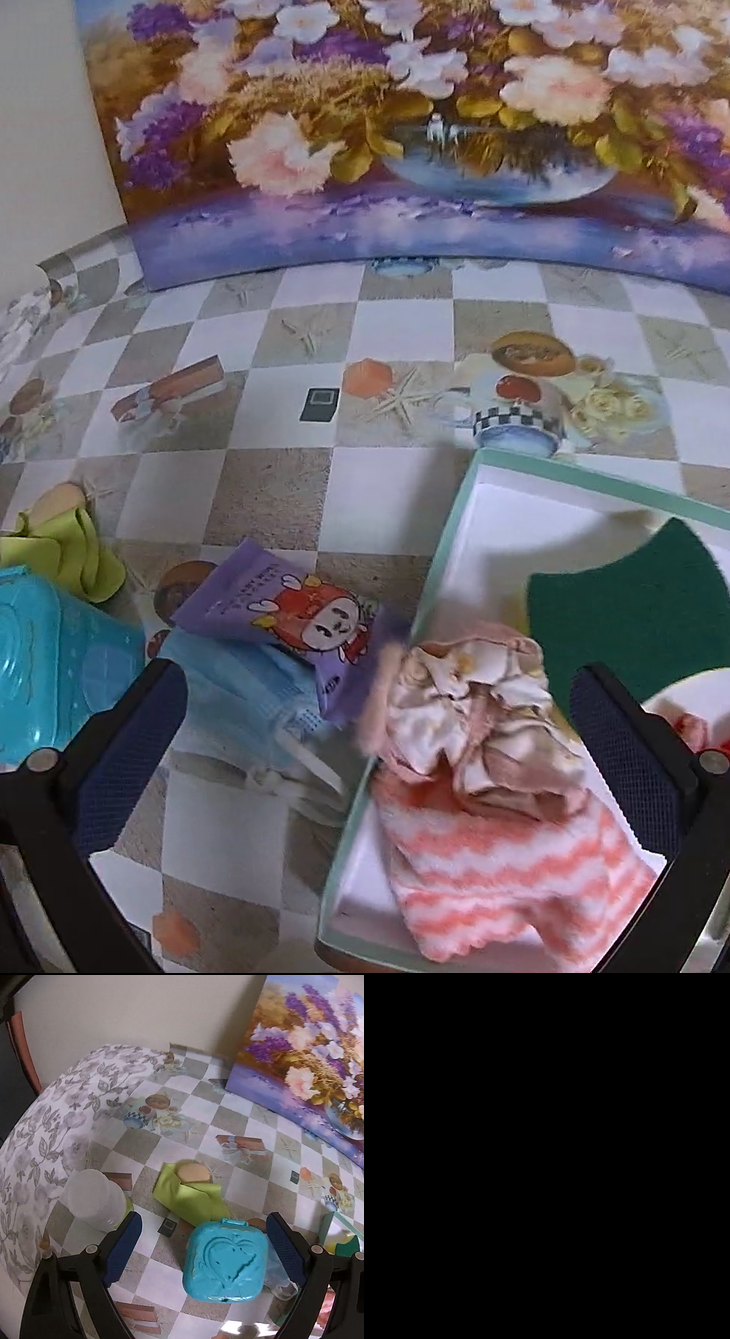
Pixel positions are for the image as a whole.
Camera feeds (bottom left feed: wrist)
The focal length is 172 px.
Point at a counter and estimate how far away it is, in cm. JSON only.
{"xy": [237, 1131], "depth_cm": 31.7}
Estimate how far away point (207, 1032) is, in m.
0.351
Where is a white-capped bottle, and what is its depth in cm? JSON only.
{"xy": [94, 1198], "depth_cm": 13.0}
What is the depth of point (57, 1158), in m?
0.234
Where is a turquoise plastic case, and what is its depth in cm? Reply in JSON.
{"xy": [226, 1260], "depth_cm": 14.0}
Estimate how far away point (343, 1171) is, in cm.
32.9
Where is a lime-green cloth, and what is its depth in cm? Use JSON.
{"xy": [192, 1196], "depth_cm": 21.4}
